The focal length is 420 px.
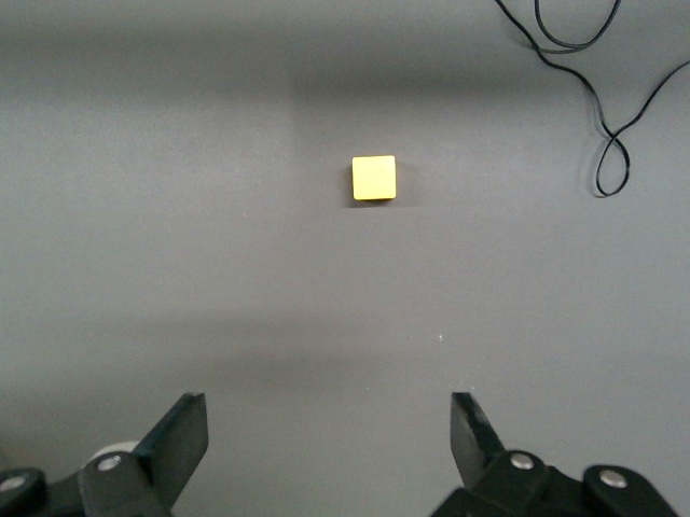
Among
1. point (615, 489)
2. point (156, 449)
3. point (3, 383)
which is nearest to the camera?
point (615, 489)

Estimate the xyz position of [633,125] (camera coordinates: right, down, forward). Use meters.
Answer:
(0.354, -0.167, 0.512)

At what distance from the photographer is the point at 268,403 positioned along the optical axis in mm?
594

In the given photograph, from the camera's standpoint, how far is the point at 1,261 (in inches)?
23.33

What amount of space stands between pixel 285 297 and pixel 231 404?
0.178 meters

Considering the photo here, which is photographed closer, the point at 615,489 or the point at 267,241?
the point at 615,489

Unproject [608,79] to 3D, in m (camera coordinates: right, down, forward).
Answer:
(0.320, -0.222, 0.507)

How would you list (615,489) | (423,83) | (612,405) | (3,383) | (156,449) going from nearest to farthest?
(615,489)
(156,449)
(423,83)
(612,405)
(3,383)

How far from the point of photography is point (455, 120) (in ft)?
1.725

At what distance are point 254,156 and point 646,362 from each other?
0.587m

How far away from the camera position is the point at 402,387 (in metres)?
0.577

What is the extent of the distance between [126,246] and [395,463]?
19.19 inches

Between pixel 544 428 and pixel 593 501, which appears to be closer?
pixel 593 501

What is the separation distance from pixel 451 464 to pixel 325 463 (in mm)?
180

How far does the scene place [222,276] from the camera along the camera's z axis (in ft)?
1.881

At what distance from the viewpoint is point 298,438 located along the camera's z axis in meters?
0.598

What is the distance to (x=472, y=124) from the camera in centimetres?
52.5

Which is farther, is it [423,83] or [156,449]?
[423,83]

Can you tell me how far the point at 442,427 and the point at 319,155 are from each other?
0.408m

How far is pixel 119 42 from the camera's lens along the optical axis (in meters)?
0.541

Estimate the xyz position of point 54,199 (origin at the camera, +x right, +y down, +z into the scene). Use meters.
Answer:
(-0.409, -0.084, 0.576)

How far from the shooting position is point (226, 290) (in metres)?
0.576

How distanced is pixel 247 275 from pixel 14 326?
360 mm
